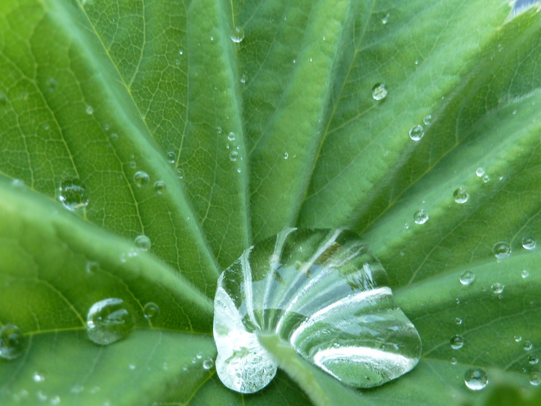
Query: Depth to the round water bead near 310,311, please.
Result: 68 mm.
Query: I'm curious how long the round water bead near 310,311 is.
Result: 16 mm.
